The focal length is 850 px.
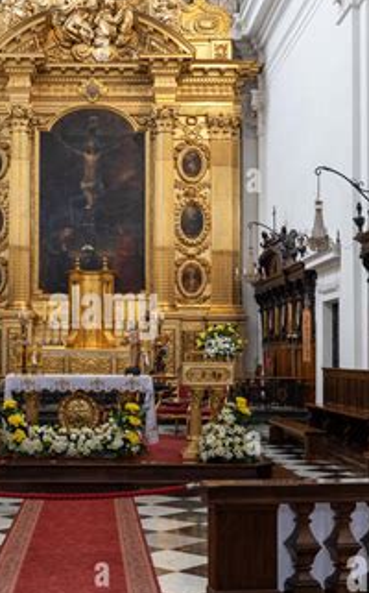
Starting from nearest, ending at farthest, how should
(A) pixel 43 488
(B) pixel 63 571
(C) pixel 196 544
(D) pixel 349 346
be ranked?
1. (B) pixel 63 571
2. (C) pixel 196 544
3. (A) pixel 43 488
4. (D) pixel 349 346

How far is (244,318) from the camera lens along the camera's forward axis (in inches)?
817

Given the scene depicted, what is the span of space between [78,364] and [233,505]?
1311cm

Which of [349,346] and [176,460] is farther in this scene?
[349,346]

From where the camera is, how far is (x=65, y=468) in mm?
8642

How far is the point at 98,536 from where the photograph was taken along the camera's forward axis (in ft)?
20.1

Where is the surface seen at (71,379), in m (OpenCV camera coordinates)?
(-1.41, 1.03, 10.44)

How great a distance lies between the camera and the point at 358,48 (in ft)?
44.0

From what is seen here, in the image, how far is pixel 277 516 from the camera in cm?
406

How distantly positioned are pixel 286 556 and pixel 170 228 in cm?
1672

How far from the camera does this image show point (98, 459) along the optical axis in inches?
353

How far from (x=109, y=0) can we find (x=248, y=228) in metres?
6.36

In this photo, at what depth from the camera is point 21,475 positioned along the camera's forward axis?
8.63 meters

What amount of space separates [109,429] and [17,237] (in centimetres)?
1174

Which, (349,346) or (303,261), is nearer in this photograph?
(349,346)

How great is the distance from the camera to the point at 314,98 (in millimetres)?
16196

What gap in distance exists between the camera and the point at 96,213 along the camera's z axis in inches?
812

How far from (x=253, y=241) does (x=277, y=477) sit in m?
13.2

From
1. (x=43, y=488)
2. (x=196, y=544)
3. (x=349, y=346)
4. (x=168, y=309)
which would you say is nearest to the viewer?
(x=196, y=544)

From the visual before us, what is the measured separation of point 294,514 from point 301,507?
0.19ft

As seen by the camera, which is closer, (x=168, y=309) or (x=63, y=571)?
(x=63, y=571)

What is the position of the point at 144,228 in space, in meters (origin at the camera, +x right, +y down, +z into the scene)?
(-0.98, -1.62, 20.74)

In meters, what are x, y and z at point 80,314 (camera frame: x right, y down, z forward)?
(-2.32, 0.42, 18.82)
